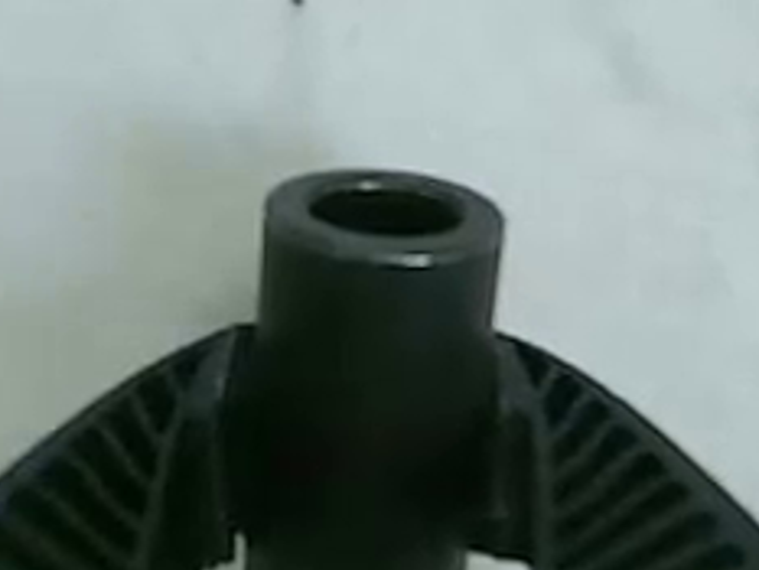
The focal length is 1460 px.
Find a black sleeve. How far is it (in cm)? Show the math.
Pixel: (376, 271)
Opposite edges: (242, 415), (500, 415)
Size in the image = 500 - 242 = 258 px
Real size ~ 2.1 cm
Distance = focal length * real size / size in the image = 1460 * 2.1 / 258 = 11.9 cm
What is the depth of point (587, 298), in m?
0.14
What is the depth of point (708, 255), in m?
0.14
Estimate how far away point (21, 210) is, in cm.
13.4
